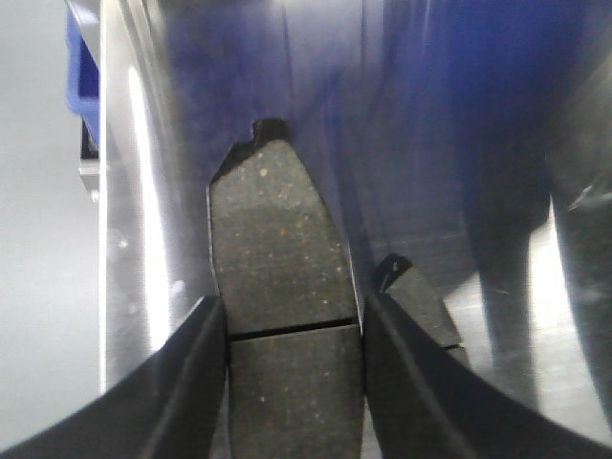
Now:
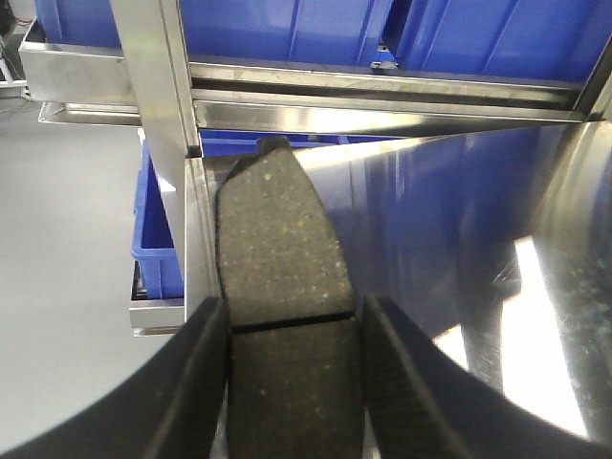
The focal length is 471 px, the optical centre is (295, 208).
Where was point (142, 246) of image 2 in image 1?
[81, 94]
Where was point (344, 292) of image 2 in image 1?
moved
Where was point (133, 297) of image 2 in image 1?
[83, 156]
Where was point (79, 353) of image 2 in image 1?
[41, 206]
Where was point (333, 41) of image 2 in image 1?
out of view
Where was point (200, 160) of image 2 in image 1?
out of view
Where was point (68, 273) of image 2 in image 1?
[18, 114]
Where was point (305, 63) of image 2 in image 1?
out of view
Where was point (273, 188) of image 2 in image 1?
moved
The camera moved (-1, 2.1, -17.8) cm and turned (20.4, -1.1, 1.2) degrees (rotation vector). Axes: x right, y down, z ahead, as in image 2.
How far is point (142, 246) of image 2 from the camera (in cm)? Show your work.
Match in image 1: (81, 94)
Lens distortion: small
Without the rotation = (81, 94) rotated by (-20.4, 1.1, -1.2) degrees = (95, 269)
Shift in x = 95 − 142 = -47 px
Pixels from centre = 95 − 295 = -200 px
Depth = (focal length × move right − pixels from centre × move ahead) ÷ shift = (471 × (-1) − (-200) × (-17.8)) ÷ (-47) = (-471 − 3560) ÷ (-47) = -4031 ÷ (-47) = 85.8 cm
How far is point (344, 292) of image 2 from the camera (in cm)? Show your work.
Match in image 1: it moved, so can't triangulate
Depth by eye ≈ 11.1 cm
